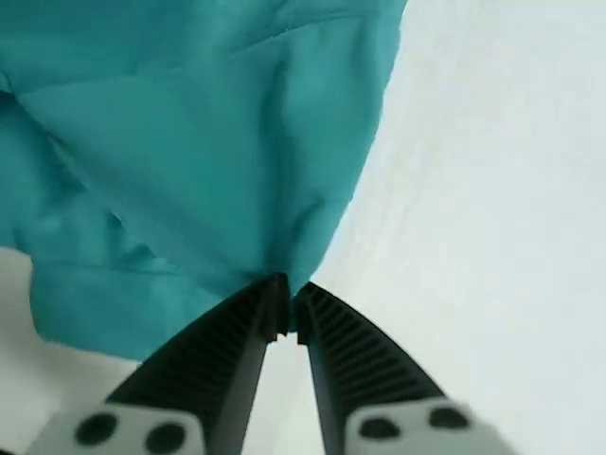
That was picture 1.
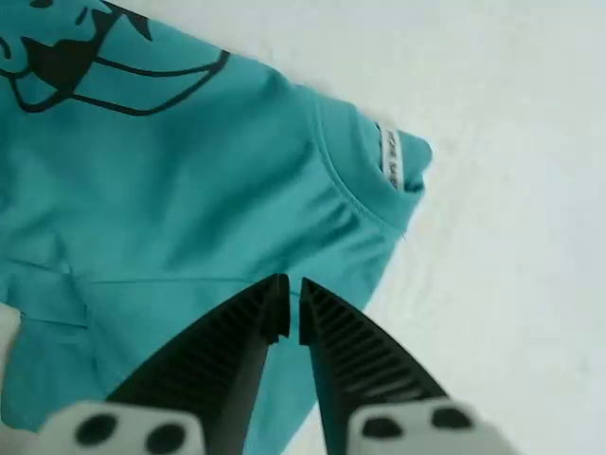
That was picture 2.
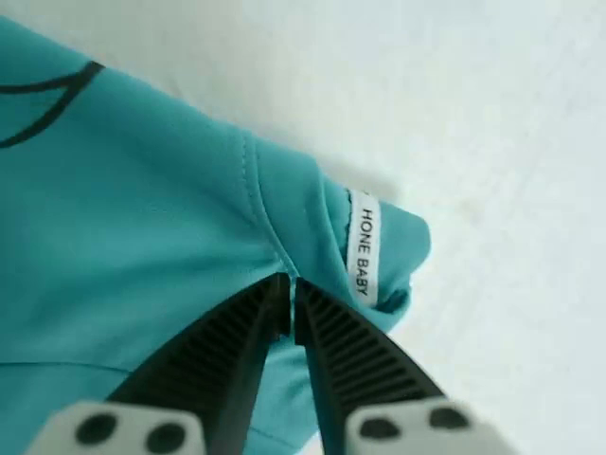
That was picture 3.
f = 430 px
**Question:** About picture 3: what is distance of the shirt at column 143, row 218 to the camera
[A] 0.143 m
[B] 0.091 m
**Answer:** A

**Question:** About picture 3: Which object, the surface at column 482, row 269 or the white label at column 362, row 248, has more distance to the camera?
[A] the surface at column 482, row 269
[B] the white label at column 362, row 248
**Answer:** A

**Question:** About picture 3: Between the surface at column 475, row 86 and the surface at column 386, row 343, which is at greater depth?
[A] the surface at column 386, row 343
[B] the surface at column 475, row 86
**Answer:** B

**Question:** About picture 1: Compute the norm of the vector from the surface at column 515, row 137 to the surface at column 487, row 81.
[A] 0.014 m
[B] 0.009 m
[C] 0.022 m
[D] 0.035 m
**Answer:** D

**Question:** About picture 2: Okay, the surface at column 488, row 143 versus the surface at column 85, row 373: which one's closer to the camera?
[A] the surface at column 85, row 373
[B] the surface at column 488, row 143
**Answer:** A

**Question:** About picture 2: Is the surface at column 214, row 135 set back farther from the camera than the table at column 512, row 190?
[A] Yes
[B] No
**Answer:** B

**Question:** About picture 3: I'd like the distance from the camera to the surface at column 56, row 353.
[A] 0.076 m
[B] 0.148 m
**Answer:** B

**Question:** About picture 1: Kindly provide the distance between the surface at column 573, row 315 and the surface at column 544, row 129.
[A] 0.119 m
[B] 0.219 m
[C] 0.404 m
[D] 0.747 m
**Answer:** A

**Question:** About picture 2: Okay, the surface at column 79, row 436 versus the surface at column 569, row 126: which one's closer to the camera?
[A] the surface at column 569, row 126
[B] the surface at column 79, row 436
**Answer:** B

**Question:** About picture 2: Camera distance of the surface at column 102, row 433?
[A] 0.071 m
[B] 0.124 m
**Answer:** A

